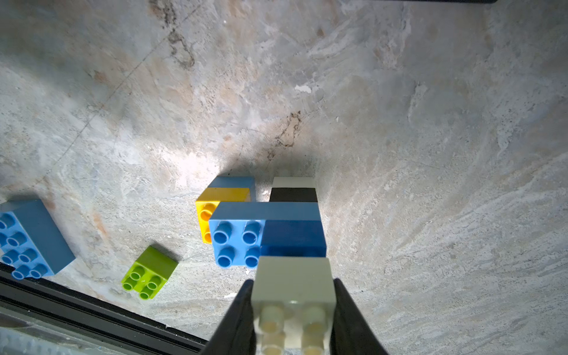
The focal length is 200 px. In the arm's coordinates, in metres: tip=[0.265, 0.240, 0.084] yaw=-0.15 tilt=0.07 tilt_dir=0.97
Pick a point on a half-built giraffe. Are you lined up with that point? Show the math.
Half-built giraffe: pixel (264, 227)
Where the gripper would land: (290, 289)
Gap right in the image ≈ -0.013 m
Gap up in the image ≈ 0.019 m
Image right, in the arm's axes = (cos(yaw), sin(yaw)) = (cos(-0.15), sin(-0.15)) = (0.989, -0.149)
Image up, in the arm's axes = (-sin(yaw), cos(yaw)) = (0.149, 0.989)
Move = gap right × image right + gap up × image up = -0.013 × (0.989, -0.149) + 0.019 × (0.149, 0.989) = (-0.010, 0.021) m
New position = tip + move = (0.265, 0.240) + (-0.010, 0.021) = (0.255, 0.261) m
Length of the move = √((-0.010)² + 0.021²) = 0.023 m
Lined up (within 0.02 m)? 0.023 ≥ 0.02, so no
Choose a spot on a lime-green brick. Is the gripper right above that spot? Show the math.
Lime-green brick: pixel (149, 274)
Where the gripper would land: (290, 289)
Gap right in the image ≈ -0.128 m
Gap up in the image ≈ -0.067 m, ignoring height (the point only appears above the landing spot because of the viewpoint)
Image right, in the arm's axes = (cos(yaw), sin(yaw)) = (cos(-0.15), sin(-0.15)) = (0.989, -0.149)
Image up, in the arm's axes = (-sin(yaw), cos(yaw)) = (0.149, 0.989)
Move = gap right × image right + gap up × image up = -0.128 × (0.989, -0.149) + (-0.067) × (0.149, 0.989) = (-0.137, -0.047) m
New position = tip + move = (0.265, 0.240) + (-0.137, -0.047) = (0.128, 0.193) m
Length of the move = √((-0.137)² + (-0.047)²) = 0.145 m
Lined up (within 0.02 m)? 0.145 ≥ 0.02, so no
